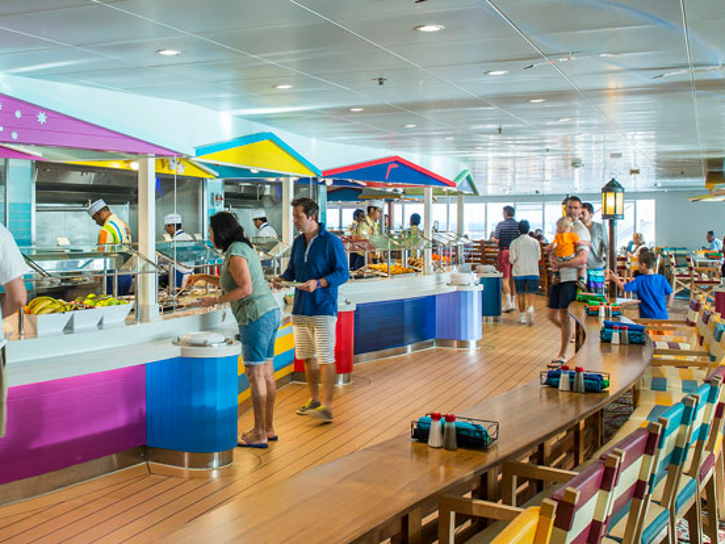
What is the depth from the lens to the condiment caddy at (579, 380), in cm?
432.4
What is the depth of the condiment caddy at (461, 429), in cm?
325.4
